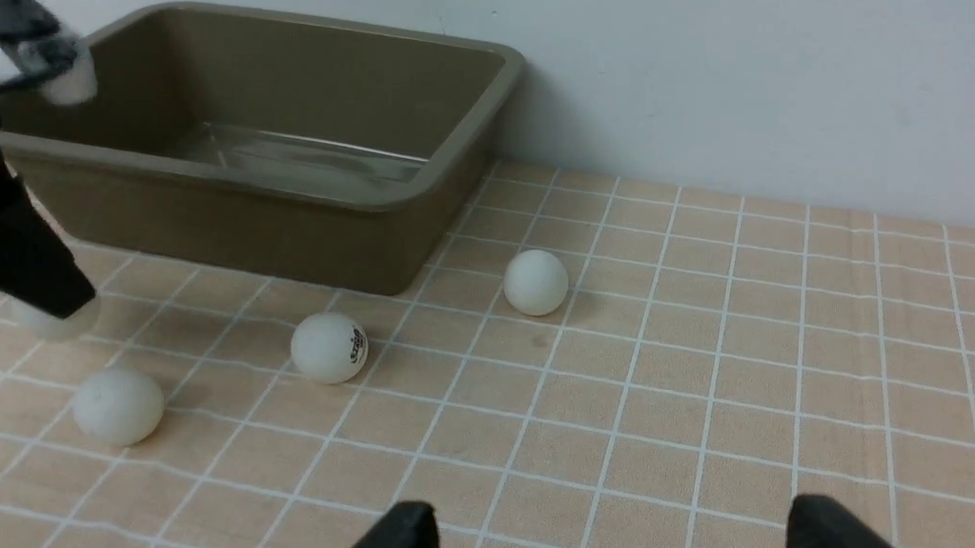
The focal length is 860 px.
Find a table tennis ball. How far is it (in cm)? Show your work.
Position in the image: (120, 398)
Edge pixels: (104, 442), (132, 370)
Size in pixels = √((132 − 104)² + (442 − 370)²) = 77 px
Real size ≈ 3.8 cm
Depth = focal length × real size / size in pixels = 860 × 3.8 / 77 = 42.4 cm
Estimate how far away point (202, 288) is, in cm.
54.2
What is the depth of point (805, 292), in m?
0.562
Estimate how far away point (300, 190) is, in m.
0.473
